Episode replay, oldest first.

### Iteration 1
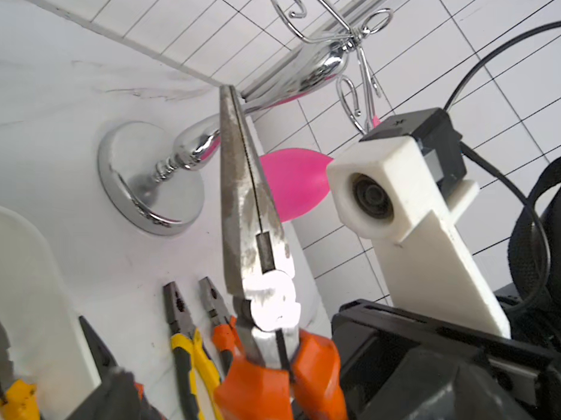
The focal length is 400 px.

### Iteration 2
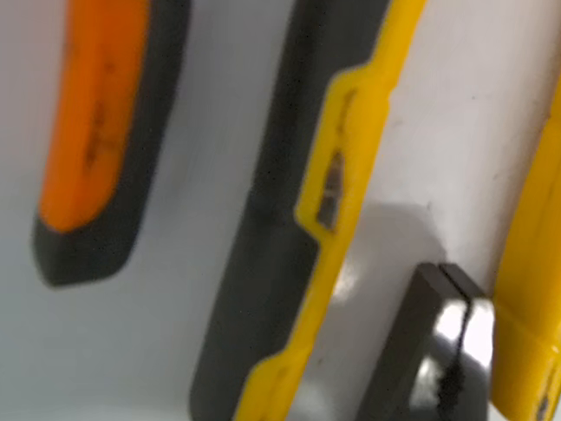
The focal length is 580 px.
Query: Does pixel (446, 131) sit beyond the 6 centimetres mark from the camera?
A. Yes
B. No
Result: A.
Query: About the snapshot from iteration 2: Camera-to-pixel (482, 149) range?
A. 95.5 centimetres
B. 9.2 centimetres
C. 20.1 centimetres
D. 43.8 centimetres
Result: B.
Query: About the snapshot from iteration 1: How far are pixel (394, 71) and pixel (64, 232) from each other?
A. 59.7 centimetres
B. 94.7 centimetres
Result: A.
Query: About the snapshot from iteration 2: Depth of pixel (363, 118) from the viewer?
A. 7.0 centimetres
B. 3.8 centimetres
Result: A.
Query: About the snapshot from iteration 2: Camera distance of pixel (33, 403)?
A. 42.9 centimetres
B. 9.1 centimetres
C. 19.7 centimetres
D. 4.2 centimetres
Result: B.
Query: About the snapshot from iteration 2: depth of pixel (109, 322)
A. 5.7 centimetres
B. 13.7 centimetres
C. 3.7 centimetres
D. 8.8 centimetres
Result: D.
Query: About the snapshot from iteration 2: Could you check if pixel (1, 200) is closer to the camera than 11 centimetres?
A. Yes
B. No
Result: A.
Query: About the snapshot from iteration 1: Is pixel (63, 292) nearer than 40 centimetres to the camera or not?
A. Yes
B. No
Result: A.
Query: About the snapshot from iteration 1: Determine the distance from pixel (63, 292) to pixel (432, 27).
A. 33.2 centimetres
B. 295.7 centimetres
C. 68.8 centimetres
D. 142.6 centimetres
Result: C.
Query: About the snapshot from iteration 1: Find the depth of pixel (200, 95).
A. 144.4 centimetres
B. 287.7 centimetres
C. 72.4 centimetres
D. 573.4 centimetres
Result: C.
